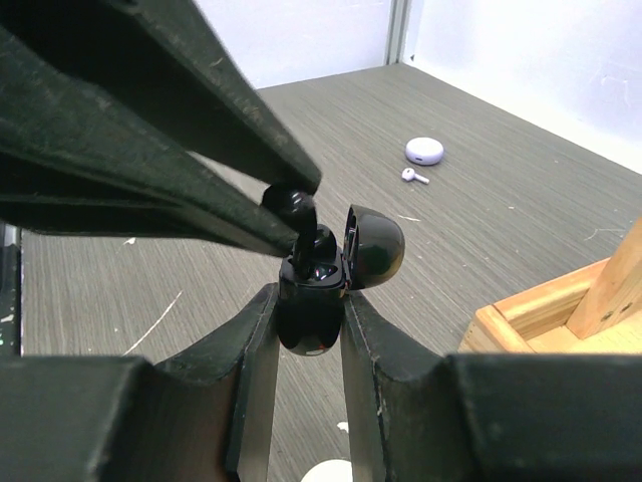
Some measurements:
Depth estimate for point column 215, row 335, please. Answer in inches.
Approximately 3.7 inches
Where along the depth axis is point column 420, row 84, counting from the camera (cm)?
Approximately 72.7 centimetres
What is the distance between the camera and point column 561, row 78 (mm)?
Approximately 581 millimetres
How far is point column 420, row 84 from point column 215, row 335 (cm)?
Approximately 74.2 centimetres
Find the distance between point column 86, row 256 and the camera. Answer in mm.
Approximately 380 millimetres
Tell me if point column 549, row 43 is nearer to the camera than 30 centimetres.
Nope
